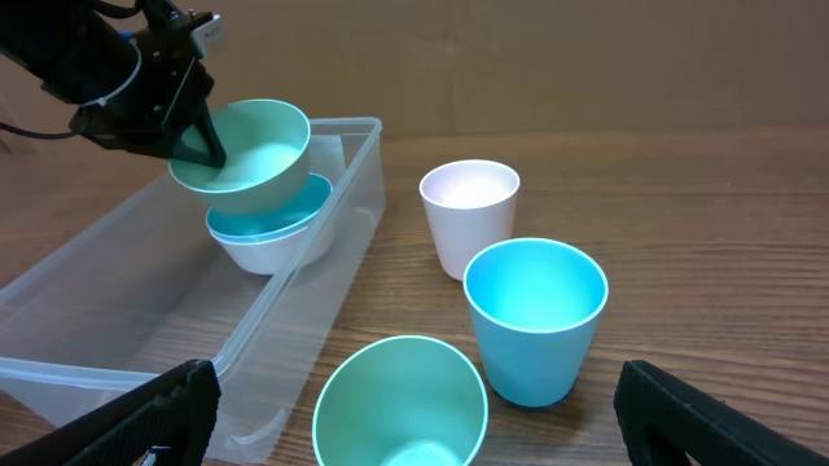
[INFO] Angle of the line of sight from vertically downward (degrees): 55°
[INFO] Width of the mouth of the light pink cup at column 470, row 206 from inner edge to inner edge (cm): 6.6cm
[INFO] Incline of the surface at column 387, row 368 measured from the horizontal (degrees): 84°
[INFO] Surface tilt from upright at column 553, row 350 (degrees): 8°
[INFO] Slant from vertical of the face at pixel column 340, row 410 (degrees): 6°
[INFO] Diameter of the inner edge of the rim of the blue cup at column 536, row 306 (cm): 6.9cm
